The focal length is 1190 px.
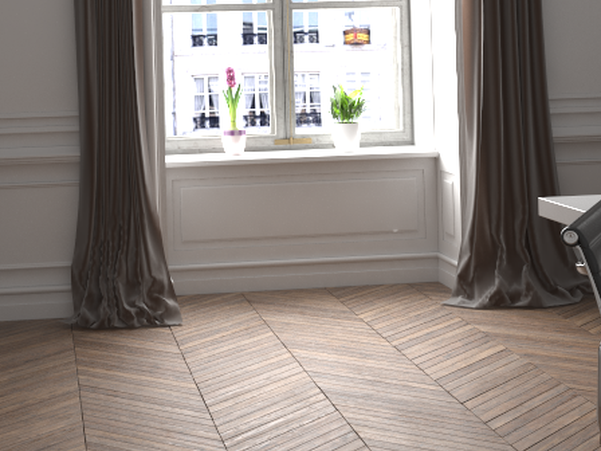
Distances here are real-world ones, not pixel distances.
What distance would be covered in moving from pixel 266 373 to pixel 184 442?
831mm

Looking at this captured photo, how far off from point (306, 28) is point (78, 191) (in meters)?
4.11

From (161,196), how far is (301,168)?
857mm

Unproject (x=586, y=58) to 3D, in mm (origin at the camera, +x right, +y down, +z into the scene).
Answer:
(1455, -854, 6160)

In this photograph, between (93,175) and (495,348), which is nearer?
(495,348)

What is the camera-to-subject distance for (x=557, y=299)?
596 centimetres

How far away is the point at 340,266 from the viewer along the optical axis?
638 centimetres

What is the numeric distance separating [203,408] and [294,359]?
731mm

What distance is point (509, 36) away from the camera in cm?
591

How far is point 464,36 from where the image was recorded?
590cm

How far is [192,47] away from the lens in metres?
9.24

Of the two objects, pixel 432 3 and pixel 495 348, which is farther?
pixel 432 3

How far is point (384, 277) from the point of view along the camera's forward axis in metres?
6.44

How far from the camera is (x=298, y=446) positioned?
398cm

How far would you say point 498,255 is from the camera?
5.98 m

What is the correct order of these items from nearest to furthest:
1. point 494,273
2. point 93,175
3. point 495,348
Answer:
point 495,348 → point 93,175 → point 494,273

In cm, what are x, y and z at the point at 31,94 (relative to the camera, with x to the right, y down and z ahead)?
(-128, -61, 558)

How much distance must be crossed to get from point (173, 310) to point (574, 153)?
7.22 ft

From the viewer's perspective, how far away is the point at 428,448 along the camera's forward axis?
396 centimetres

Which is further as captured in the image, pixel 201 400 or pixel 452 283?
pixel 452 283

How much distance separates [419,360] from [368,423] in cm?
83

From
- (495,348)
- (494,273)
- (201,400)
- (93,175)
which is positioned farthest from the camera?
(494,273)

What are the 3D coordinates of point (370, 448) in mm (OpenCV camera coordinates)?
(214, 691, 3954)
